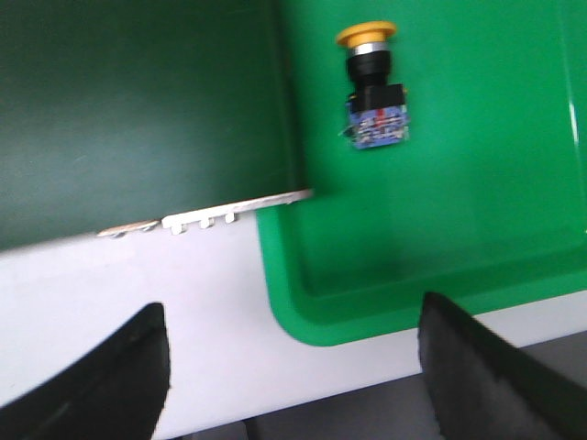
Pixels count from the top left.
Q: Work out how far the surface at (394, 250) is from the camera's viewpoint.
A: around 31.8 cm
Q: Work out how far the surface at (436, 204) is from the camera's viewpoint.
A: around 32.1 cm
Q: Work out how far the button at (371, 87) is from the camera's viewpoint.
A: around 28.7 cm
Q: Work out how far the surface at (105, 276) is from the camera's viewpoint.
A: around 29.9 cm
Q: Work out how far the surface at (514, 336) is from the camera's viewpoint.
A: around 32.4 cm
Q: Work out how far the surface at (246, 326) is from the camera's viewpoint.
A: around 30.7 cm
